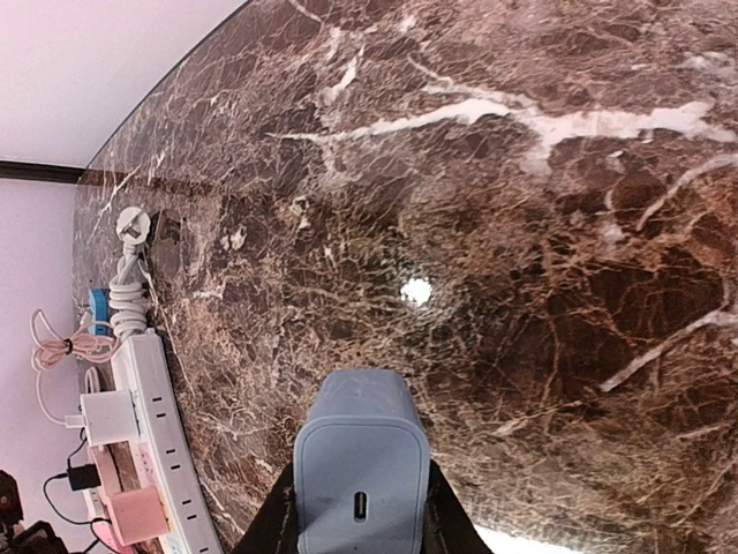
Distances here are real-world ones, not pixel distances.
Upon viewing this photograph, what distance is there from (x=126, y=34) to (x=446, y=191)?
0.34m

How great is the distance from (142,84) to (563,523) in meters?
0.51

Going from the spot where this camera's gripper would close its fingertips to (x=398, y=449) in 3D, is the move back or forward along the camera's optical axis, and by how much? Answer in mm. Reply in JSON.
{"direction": "back", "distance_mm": 20}

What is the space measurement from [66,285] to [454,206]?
2.637 feet

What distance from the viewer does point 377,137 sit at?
15.4 centimetres

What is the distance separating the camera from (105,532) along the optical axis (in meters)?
0.44

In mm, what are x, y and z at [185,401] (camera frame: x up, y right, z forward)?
(-94, -133, 273)

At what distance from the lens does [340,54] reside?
16.7cm

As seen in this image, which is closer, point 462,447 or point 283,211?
point 462,447

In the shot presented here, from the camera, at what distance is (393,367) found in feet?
0.49

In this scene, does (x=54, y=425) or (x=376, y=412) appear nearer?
(x=376, y=412)

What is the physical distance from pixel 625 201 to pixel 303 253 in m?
0.13

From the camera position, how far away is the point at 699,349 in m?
0.08

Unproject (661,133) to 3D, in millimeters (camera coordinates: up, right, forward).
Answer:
(42, 88, 86)

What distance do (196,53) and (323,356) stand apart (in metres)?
0.27

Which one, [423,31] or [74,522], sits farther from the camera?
[74,522]

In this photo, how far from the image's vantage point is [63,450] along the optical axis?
2.002ft

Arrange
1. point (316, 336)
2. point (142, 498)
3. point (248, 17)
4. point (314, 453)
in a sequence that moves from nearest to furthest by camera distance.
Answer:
point (314, 453) < point (316, 336) < point (248, 17) < point (142, 498)

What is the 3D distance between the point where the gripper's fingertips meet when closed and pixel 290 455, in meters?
0.11

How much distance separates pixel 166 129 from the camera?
30.2cm

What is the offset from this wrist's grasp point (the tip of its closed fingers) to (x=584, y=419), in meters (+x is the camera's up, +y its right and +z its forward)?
(0.009, 0.068, 0.008)

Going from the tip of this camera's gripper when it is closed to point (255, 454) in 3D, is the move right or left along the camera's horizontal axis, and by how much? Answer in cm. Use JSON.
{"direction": "left", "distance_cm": 6.1}

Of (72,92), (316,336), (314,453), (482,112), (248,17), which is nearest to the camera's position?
(314,453)

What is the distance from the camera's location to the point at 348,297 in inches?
6.43

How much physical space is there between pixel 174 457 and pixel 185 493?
0.096 ft

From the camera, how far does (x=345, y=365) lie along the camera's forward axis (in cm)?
16.5

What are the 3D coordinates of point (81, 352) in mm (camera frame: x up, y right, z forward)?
(-64, -237, 277)
